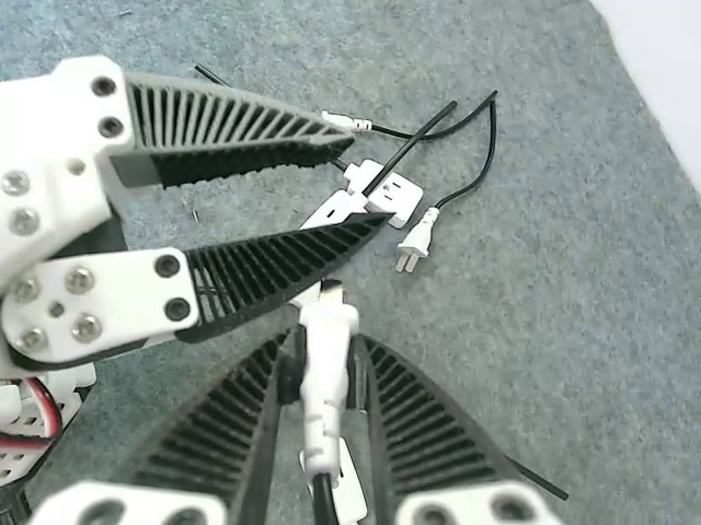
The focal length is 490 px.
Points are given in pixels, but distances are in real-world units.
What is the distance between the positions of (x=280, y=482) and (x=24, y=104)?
0.265 m

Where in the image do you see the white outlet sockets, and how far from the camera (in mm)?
[386,189], 367 mm

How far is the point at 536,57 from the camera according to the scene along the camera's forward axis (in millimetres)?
482

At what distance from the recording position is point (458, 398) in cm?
35.7

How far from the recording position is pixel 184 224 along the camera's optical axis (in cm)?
34.3

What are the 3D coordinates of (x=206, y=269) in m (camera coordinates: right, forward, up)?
(-0.043, 0.137, -0.002)

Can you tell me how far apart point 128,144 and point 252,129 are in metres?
0.033

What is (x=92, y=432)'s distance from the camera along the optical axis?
11.70 inches

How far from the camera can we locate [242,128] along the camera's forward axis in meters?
0.143

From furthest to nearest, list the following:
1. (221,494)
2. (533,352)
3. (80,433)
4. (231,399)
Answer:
(533,352) > (80,433) > (231,399) > (221,494)

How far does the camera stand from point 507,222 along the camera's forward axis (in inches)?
16.31

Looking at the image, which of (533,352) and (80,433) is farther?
(533,352)

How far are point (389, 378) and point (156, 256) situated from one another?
2.70 inches

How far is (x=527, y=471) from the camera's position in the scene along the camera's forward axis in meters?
0.354

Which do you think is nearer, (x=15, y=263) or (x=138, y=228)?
(x=15, y=263)

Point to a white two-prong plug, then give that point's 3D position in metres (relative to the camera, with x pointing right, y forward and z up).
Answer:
(325, 383), at (-0.008, 0.118, -0.029)

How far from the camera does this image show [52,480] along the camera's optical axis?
0.937 feet

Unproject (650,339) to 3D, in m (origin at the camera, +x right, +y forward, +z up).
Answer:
(0.242, 0.416, -0.064)

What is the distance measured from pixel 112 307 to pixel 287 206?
0.246 metres
